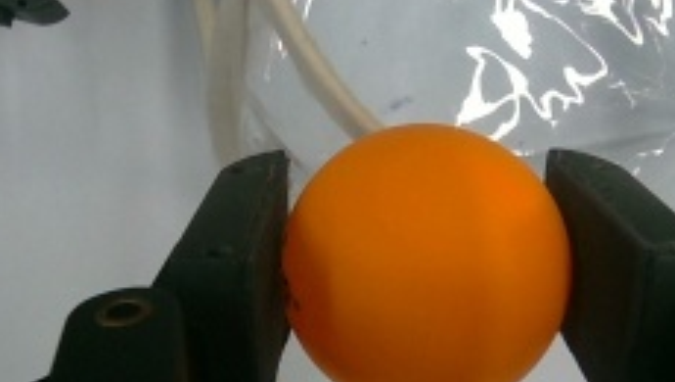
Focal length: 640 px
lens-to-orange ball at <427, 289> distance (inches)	3
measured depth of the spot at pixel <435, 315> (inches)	3
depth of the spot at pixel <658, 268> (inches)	3
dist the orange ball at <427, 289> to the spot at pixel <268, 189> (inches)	1
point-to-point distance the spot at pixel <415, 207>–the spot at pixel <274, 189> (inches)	1
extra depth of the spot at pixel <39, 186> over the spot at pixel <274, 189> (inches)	9
